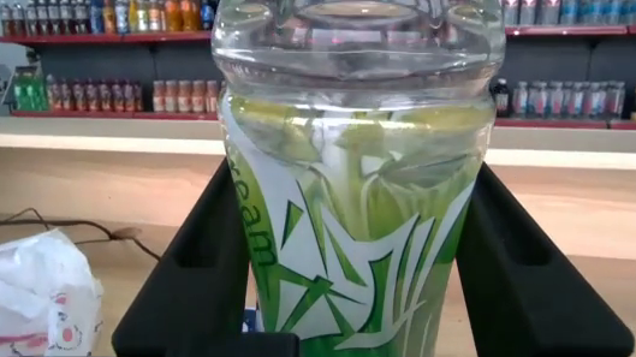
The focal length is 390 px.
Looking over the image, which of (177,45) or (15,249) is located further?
(177,45)

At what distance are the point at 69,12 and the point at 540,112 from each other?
7.833ft

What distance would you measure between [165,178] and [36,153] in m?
0.23

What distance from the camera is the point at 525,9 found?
1729 mm

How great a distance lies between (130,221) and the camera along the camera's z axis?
645 millimetres

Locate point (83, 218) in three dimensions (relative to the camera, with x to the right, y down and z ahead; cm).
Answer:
(-39.4, 6.7, 66.1)

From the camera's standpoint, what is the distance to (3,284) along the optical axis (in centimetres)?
39.8

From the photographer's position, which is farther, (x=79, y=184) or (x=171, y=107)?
(x=171, y=107)

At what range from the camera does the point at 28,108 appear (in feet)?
6.64

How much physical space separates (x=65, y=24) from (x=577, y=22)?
249.8 centimetres

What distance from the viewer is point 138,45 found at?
2.19m

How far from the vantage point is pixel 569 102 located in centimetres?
178.1

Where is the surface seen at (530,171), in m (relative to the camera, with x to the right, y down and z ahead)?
(0.269, -0.009, 0.490)

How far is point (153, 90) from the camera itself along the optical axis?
7.461 feet

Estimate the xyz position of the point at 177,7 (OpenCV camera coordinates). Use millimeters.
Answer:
(-723, -880, 1980)

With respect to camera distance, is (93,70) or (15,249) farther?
(93,70)

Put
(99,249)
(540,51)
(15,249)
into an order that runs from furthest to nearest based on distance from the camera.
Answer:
(540,51), (99,249), (15,249)

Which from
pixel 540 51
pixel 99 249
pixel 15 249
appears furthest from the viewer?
pixel 540 51

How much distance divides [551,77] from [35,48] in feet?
9.28

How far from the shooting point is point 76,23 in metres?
1.99

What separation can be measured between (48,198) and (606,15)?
214.7 centimetres

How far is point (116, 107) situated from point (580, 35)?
2344mm

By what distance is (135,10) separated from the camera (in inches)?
77.61
